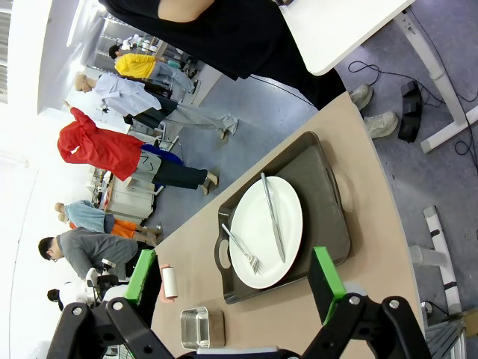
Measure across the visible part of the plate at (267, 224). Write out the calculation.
Actual size ≈ 25.2 cm
Edges: (261, 288), (271, 177)
Size in pixels = √((271 - 261)² + (288 - 177)²) = 111 px
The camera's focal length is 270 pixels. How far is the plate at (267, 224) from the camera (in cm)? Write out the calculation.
Depth = focal length · actual size / size in pixels = 270 · 25.2 / 111 = 61.3 cm
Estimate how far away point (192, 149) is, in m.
3.610
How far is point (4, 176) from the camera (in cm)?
392.0
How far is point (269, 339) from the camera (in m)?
0.525
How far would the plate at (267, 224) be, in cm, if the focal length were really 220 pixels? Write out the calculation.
Depth = focal length · actual size / size in pixels = 220 · 25.2 / 111 = 49.9 cm
